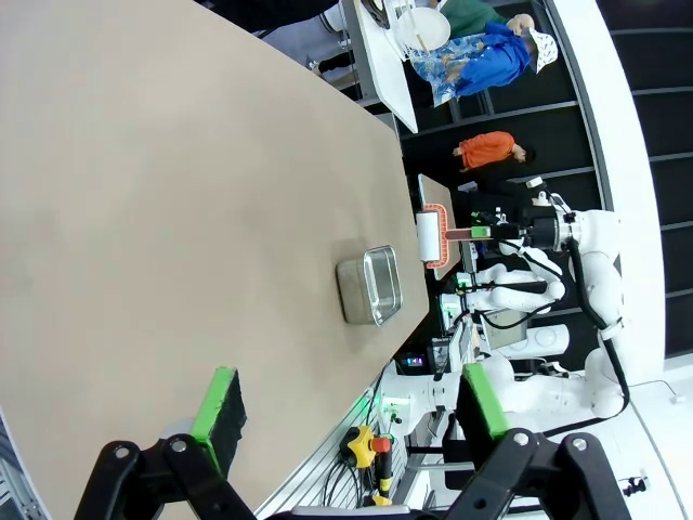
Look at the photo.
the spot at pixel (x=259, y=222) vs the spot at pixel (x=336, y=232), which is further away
spot at pixel (x=336, y=232)
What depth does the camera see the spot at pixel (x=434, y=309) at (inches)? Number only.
83.6
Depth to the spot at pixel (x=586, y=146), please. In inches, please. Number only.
120.9
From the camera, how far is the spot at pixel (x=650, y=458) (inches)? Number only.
75.9
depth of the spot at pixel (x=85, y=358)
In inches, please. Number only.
9.2
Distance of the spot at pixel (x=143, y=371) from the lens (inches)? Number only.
11.0
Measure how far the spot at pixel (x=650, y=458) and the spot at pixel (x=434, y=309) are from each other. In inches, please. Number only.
79.4
